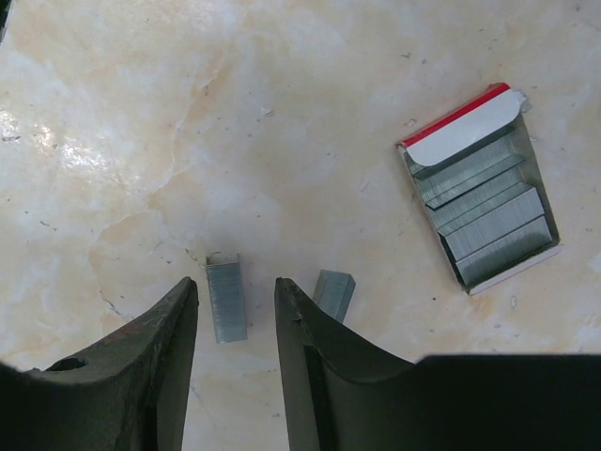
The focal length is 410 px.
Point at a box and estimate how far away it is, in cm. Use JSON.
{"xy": [470, 154], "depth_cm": 14.1}
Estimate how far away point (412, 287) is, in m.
0.169
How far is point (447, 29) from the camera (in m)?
0.132
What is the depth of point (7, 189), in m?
0.143
